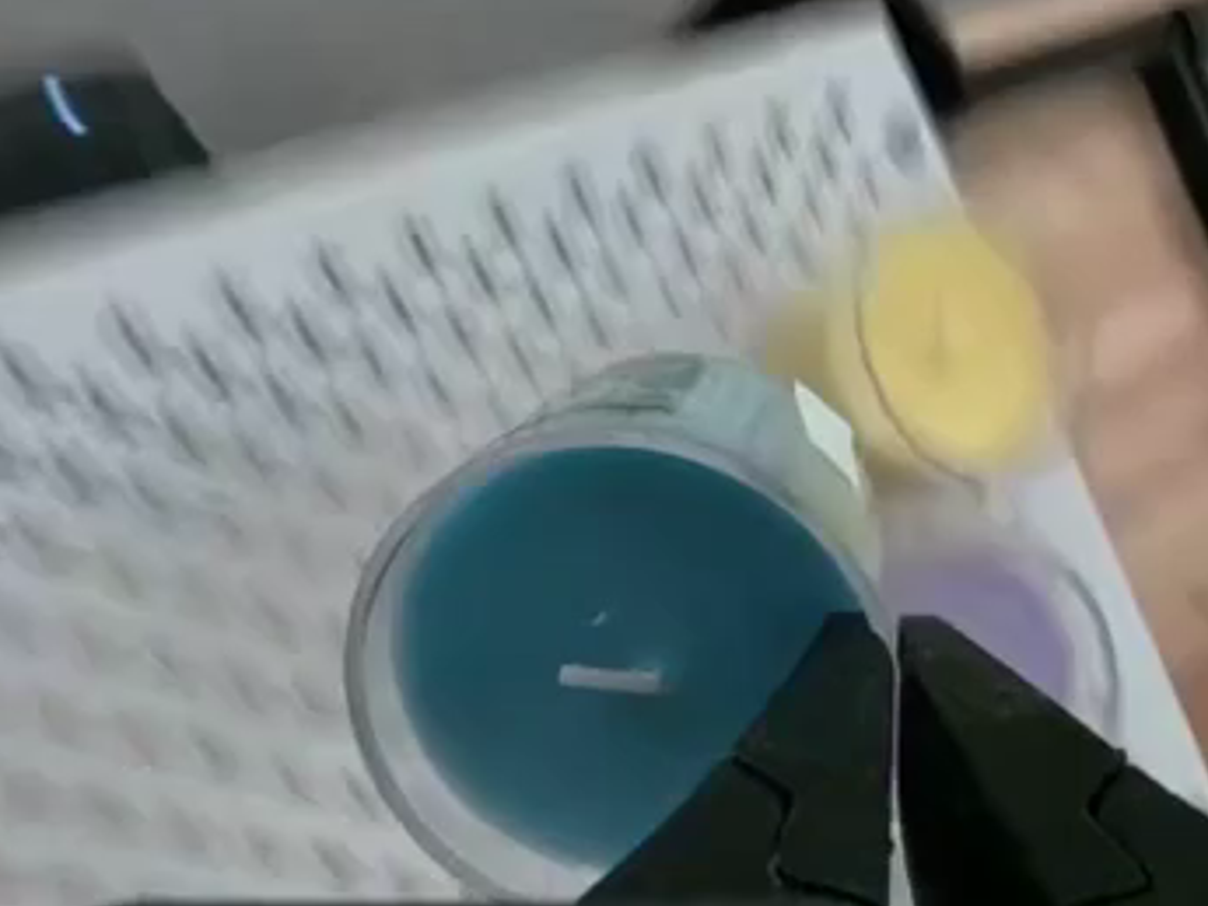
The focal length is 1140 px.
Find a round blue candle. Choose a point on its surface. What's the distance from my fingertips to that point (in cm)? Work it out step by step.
Where the fingertips would meet: pixel (880, 682), depth: about 11.0 cm
Round blue candle: pixel (621, 589), depth: about 10.6 cm
Ahead = object depth - fingertip depth = 10.6 - 11.0 = -0.4 cm
Right of the fingertips: about -2.4 cm
Down from the fingertips: about -0.9 cm
Distance = sqrt(ahead^2 + right^2 + down^2) = sqrt((-0.4)^2 + (-2.4)^2 + (-0.9)^2) = 2.6 cm
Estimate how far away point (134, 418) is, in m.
0.167
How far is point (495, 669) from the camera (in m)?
0.106
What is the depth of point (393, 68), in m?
1.224
